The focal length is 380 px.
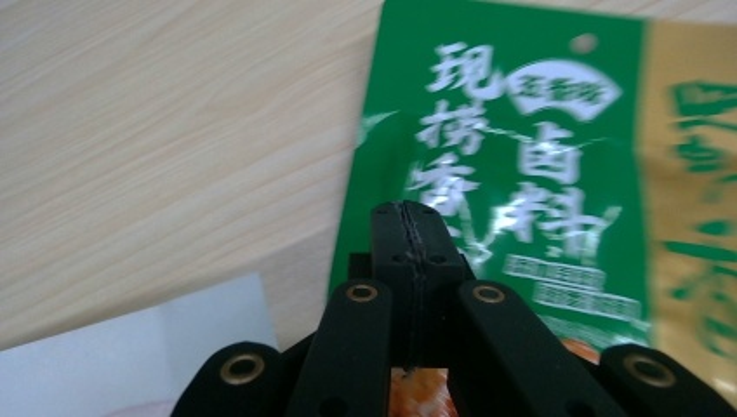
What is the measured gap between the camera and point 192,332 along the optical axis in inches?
5.76

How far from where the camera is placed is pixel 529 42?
0.154 m

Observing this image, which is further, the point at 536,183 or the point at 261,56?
the point at 261,56

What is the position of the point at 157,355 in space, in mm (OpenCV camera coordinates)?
(-82, 57, 145)

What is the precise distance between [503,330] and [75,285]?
0.594 ft

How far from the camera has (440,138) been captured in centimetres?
14.4

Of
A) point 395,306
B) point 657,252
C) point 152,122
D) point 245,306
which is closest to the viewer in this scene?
point 395,306

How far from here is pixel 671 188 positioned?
131 millimetres

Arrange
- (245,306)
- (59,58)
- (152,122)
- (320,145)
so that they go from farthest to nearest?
(59,58) → (152,122) → (320,145) → (245,306)

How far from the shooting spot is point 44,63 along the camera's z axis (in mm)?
221

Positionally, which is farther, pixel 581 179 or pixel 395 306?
pixel 581 179

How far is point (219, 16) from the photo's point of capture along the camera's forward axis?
0.211m

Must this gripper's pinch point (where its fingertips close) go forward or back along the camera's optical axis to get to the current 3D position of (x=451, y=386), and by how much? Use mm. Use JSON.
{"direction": "back", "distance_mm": 35}

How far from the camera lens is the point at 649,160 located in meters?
0.136

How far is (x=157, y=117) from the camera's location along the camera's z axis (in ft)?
0.626

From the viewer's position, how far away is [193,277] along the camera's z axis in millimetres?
155

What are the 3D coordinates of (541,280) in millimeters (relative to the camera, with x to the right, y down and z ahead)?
(56, 23, 121)

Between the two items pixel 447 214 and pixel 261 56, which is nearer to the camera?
pixel 447 214

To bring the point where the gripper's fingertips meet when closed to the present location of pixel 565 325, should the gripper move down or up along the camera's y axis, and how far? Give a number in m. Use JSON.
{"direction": "down", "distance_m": 0.029}

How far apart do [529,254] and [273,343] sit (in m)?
0.096

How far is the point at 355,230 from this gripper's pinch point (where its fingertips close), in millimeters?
35

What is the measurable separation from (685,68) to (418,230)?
0.142m

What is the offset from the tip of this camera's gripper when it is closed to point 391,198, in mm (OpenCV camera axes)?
(-1, -11, 23)

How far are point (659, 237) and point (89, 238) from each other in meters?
0.228

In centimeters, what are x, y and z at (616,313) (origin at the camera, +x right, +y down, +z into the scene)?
(7.6, 3.2, 11.5)

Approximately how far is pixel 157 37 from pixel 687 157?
0.260m

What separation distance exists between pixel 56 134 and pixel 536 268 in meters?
0.240
